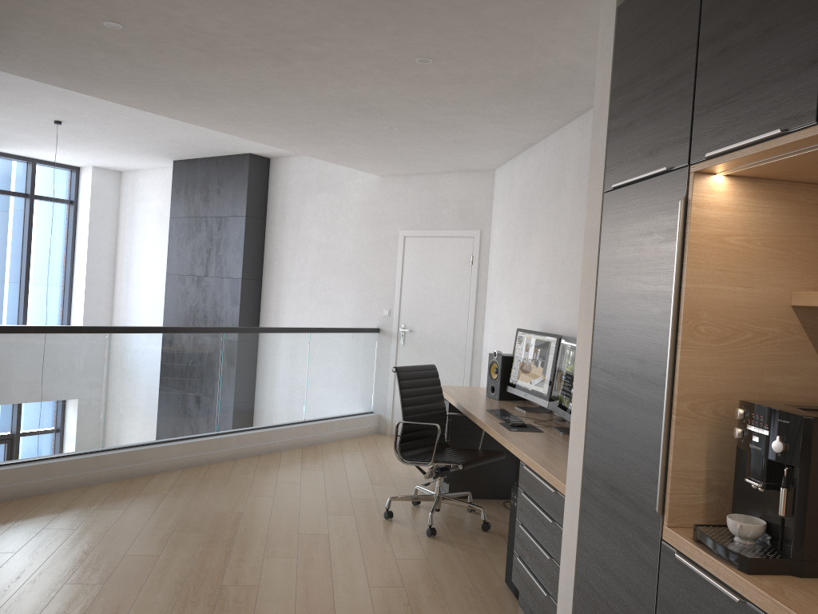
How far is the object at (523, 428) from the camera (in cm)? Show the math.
Edge pixels: (499, 423), (542, 430)
True span ≈ 25.0 cm
Apparent span = √((542 − 499)² + (430 − 423)²) = 44 px
Focal length ≈ 710 px
Depth = focal length × true span / apparent span = 710 × 25.0 / 44 = 403.4 cm
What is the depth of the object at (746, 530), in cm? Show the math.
Edge pixels: (727, 525), (766, 525)
True span ≈ 10.3 cm
Apparent span = 766 − 727 = 39 px
Depth = focal length × true span / apparent span = 710 × 10.3 / 39 = 187.5 cm
